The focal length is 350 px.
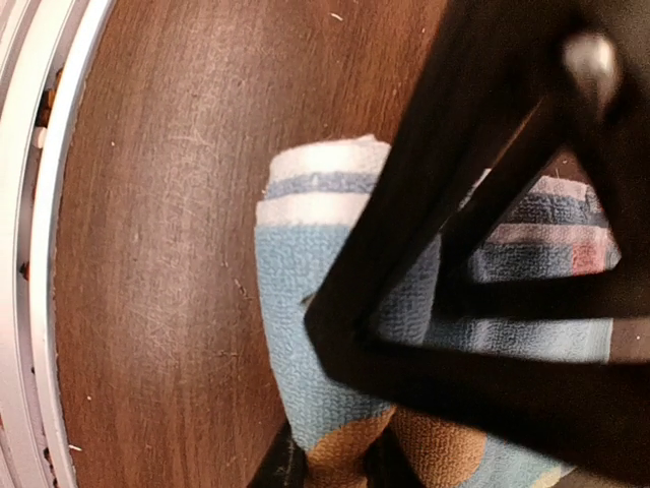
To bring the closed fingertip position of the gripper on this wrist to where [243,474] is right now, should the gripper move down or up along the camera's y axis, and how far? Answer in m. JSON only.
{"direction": "down", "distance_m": 0.035}

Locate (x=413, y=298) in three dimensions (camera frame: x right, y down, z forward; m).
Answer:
(0.017, 0.012, 0.070)

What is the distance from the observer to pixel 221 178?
100 millimetres

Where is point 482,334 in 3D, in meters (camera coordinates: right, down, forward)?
(0.049, 0.030, 0.100)

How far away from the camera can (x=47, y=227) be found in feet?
0.31

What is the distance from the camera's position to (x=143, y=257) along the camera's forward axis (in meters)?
0.10

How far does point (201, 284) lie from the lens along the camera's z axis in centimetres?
10.2

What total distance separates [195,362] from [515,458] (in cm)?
12.7

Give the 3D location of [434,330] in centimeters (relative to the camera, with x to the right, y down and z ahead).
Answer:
(3.1, 2.7, 9.8)

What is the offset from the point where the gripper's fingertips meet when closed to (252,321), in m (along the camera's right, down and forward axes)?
(-0.026, -0.029, 0.013)

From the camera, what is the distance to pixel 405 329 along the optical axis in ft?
0.23

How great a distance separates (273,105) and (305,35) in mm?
27

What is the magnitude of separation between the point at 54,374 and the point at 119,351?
0.04m

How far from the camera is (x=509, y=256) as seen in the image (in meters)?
0.10

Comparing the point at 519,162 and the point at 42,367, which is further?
the point at 42,367

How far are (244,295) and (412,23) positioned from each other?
0.356 ft

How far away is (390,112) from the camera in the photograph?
0.10 metres

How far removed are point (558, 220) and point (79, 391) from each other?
18.5 centimetres

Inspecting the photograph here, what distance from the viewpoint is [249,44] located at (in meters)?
0.10

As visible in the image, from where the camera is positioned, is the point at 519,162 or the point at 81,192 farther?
the point at 81,192

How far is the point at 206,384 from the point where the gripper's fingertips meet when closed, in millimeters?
46

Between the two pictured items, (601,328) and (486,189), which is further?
(601,328)

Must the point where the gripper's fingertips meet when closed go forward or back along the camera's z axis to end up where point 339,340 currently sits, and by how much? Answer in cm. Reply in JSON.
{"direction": "back", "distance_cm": 3.2}

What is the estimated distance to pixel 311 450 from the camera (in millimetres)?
69
